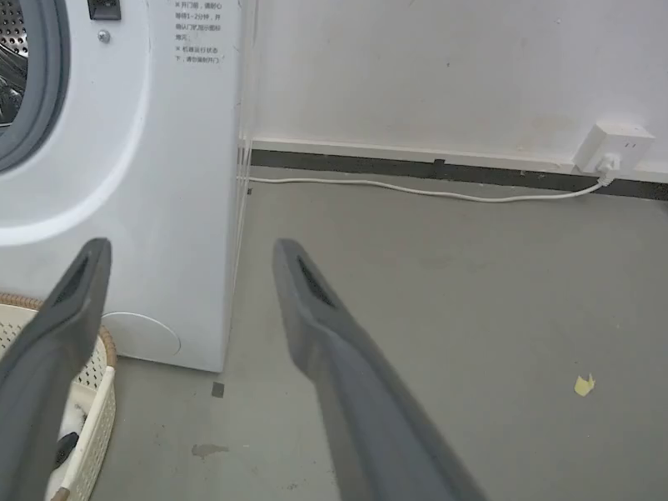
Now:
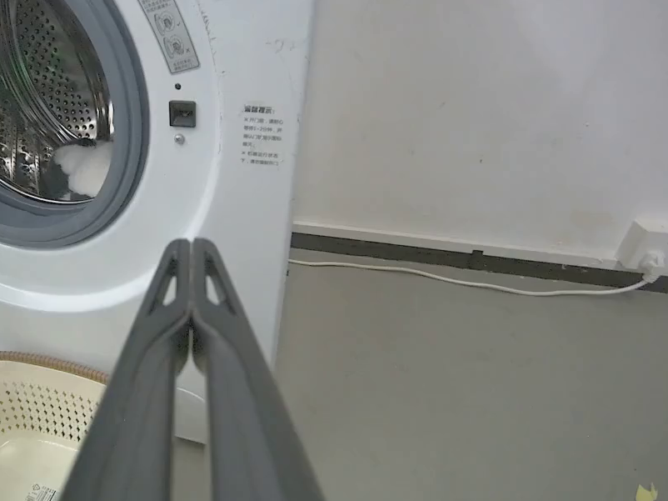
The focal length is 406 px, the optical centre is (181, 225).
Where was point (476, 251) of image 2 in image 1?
[438, 160]
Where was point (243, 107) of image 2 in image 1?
out of view
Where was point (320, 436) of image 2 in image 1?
[280, 349]
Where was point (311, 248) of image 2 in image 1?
[275, 165]
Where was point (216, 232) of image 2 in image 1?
[155, 149]
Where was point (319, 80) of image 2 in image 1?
out of view
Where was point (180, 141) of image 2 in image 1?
[105, 39]
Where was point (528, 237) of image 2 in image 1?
[490, 145]
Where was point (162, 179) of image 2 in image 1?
[91, 88]
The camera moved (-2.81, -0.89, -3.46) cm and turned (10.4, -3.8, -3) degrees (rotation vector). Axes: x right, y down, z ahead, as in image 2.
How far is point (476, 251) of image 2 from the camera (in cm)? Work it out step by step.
Same point in image 1: (438, 160)
Lens distortion: small
With the camera's turn undone = (438, 160) rotated by (-10.4, 3.8, 3) degrees = (476, 248)
Disparity in y = 248 - 251 = -3 px, too small to triangulate
Depth by eye ≈ 82.6 cm
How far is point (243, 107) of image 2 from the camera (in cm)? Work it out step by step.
Same point in image 1: out of view, so can't triangulate
Depth by eye ≈ 30.1 cm
